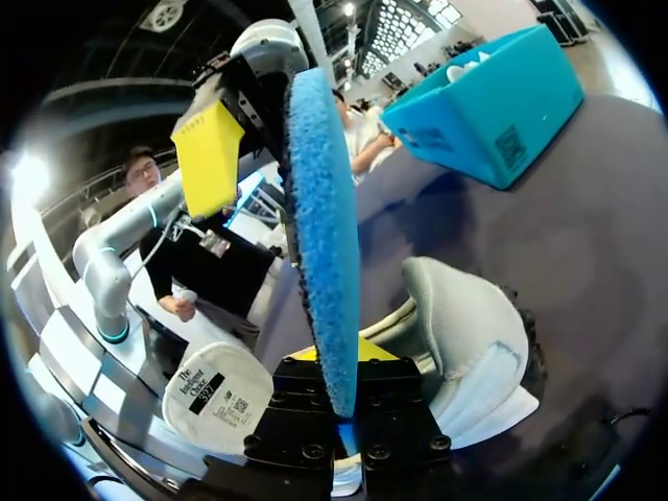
From the viewpoint of this photo, pixel (197,346) is 2.144 m away.
From the viewpoint of this photo, pixel (510,385) is 0.065 m away.
The straight-line distance between pixel (197,346) and pixel (318,405) is 3.026 m.
Of pixel (462,144) and pixel (318,405), the camera is closer to pixel (318,405).
In this image, the depth of pixel (397,409) is roughly 0.061 m.
The distance of pixel (449,138) from pixel (510,385) is about 0.280 m.
